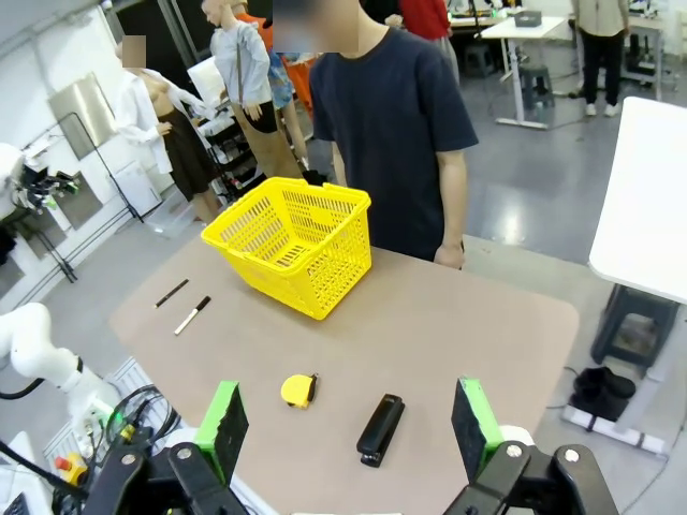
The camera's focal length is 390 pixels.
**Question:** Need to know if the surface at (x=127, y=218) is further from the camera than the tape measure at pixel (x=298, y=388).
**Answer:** yep

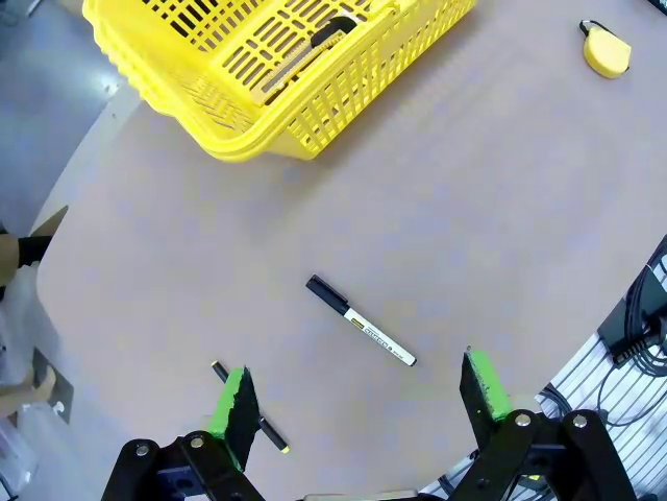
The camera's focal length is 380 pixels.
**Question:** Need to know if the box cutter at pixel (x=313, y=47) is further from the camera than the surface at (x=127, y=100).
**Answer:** nope

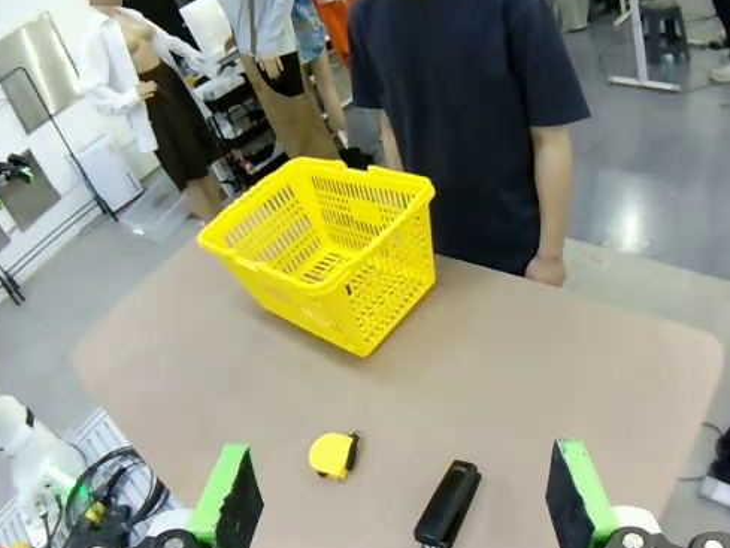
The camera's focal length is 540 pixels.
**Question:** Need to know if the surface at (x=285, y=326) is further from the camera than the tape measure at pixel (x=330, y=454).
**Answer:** yep

